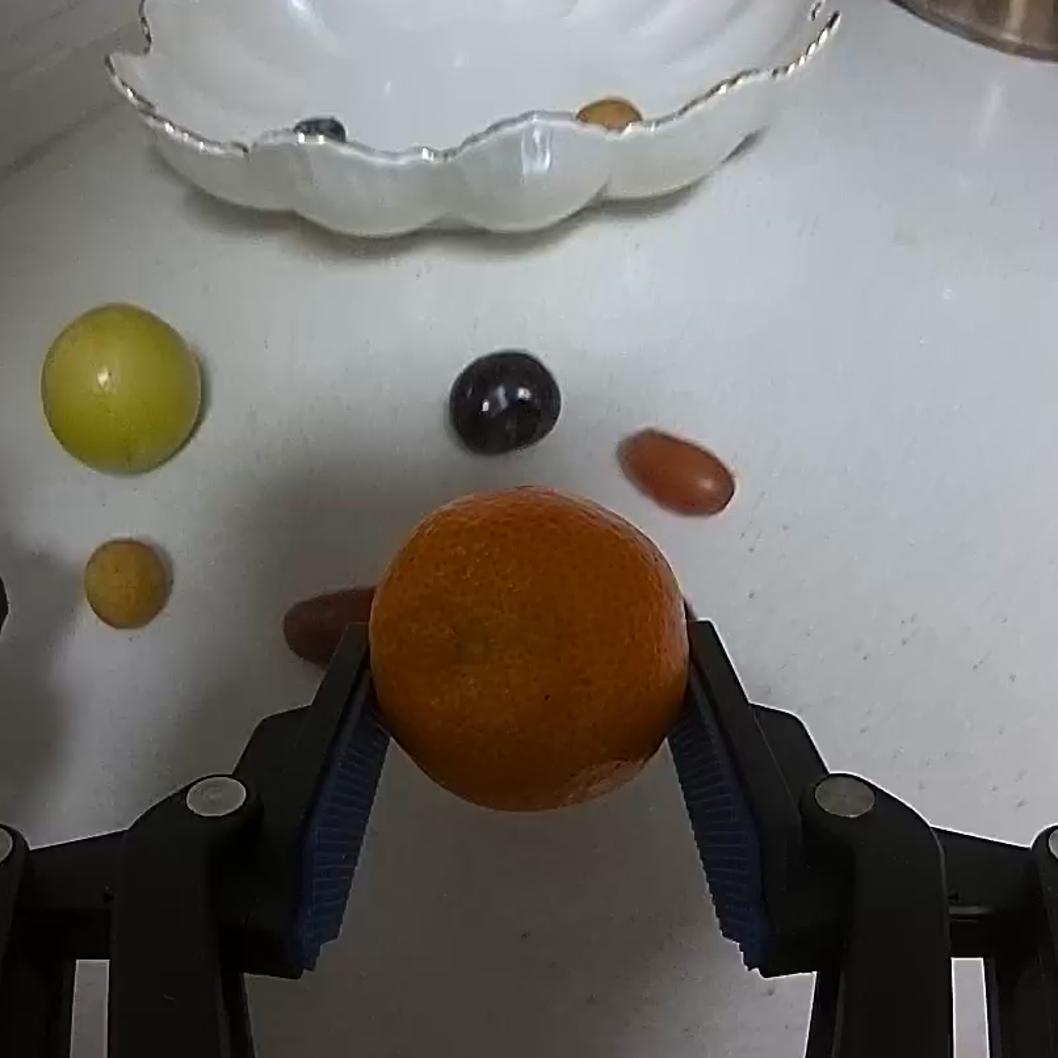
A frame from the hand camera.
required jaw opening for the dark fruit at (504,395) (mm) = 28
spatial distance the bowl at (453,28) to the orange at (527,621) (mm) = 354
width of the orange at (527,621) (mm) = 39
